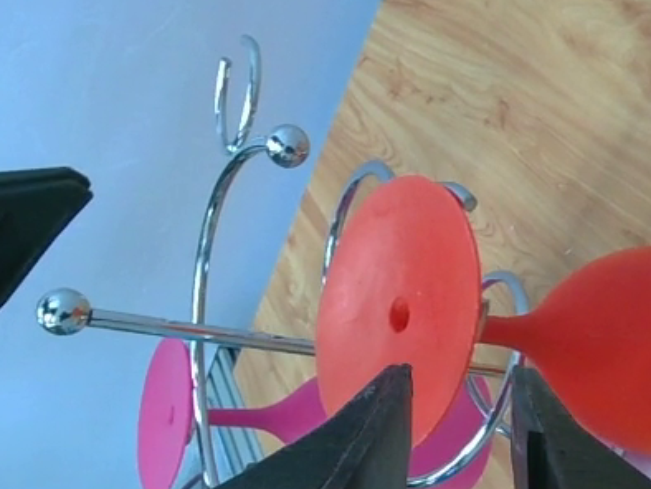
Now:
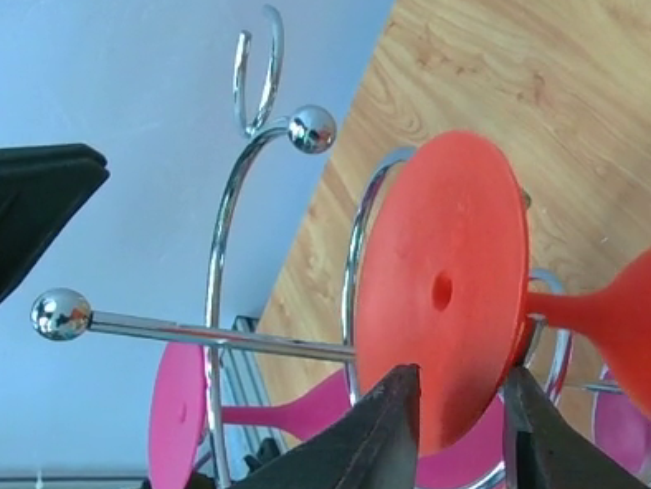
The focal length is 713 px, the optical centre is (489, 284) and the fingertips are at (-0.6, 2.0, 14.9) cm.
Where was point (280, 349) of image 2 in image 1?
[262, 344]
